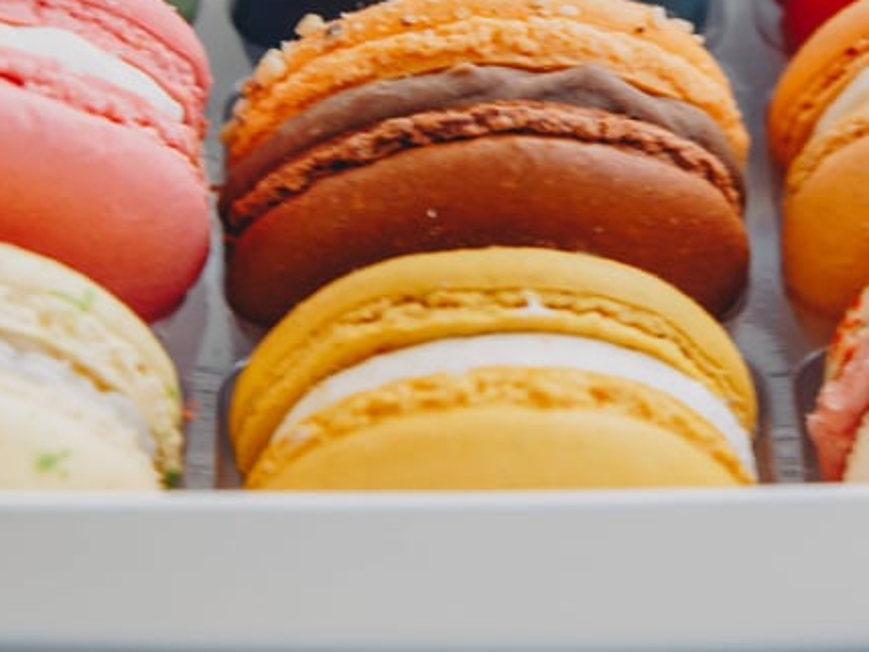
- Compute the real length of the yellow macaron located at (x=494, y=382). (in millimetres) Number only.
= 43
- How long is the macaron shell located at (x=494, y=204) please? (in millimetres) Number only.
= 45
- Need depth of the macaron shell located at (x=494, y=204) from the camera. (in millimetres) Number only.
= 336
